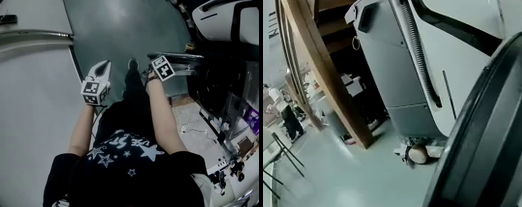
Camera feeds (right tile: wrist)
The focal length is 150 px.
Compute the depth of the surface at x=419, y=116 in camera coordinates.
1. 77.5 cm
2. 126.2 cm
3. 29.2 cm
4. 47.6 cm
1
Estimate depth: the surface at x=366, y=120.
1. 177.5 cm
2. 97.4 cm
1
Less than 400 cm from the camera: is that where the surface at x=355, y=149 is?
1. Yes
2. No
1
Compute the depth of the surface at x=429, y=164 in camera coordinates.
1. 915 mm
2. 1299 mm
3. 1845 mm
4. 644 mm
1
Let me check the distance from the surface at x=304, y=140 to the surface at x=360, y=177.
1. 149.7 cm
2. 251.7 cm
2
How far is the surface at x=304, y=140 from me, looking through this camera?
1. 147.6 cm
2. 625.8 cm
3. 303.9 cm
3
